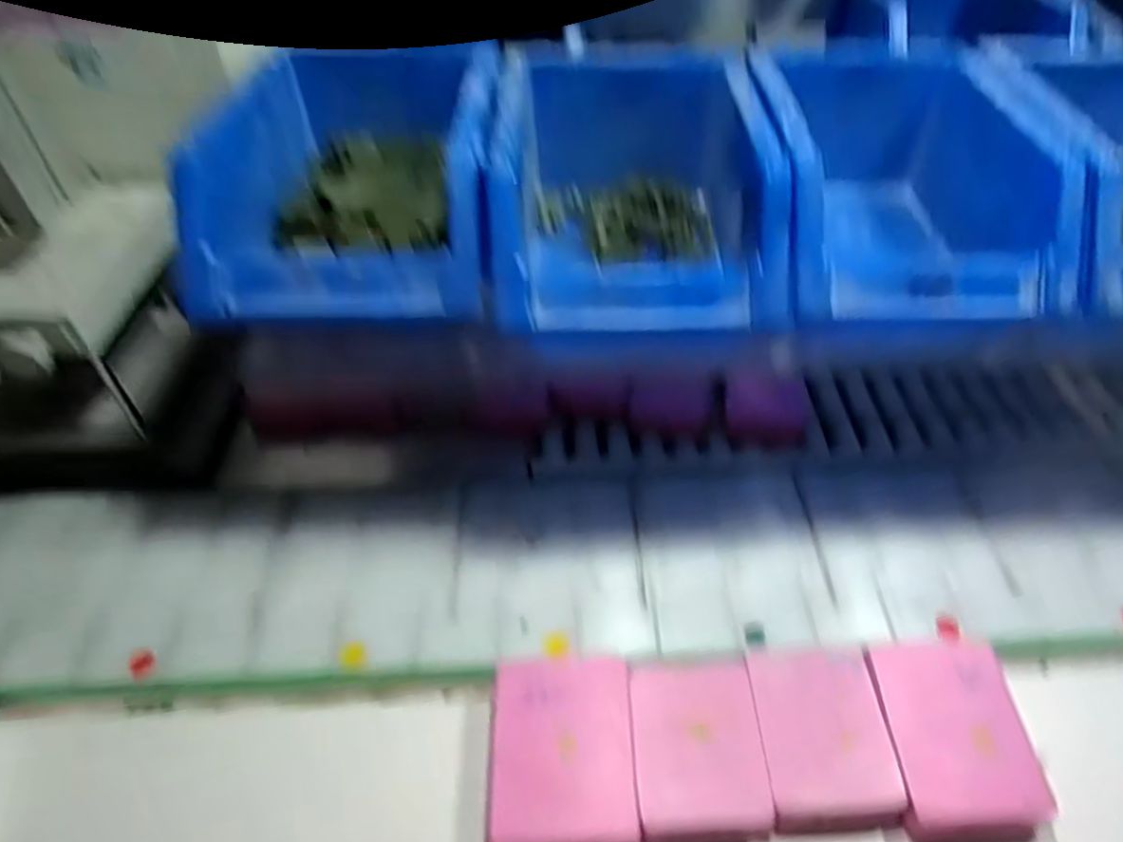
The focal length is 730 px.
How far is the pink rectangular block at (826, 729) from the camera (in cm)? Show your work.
Opposite edges: (814, 648), (847, 829)
True size ≈ 8.0 cm
Size in pixels = √((847 − 814)² + (829 − 648)²) = 184 px
Depth = focal length × true size ÷ size in pixels = 730 × 8.0 ÷ 184 = 31.7 cm
